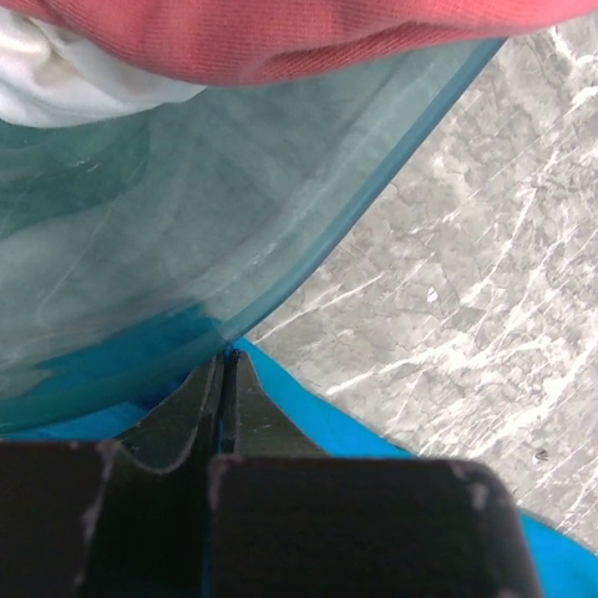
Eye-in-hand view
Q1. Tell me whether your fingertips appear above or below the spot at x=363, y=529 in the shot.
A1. above

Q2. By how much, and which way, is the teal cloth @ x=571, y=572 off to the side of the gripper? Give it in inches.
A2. right 10.4

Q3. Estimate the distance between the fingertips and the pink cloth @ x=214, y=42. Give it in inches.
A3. 3.6

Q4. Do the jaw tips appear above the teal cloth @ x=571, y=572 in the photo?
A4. yes

